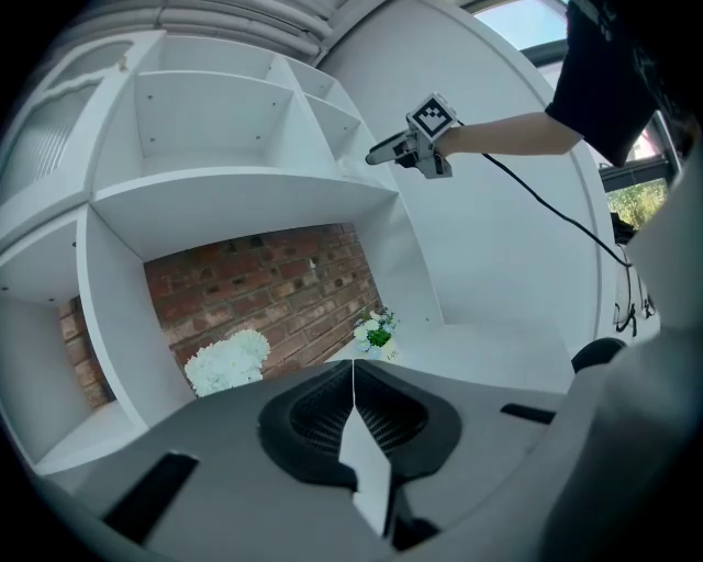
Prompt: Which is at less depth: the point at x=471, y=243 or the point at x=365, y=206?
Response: the point at x=471, y=243

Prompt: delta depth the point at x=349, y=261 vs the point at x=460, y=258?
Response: 0.267 metres

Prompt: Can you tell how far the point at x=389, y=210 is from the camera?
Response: 0.565 metres

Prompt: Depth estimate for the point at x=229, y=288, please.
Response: 0.405 metres

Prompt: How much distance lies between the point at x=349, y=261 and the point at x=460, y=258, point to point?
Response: 0.458 metres

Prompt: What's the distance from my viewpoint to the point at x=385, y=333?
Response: 0.447 metres

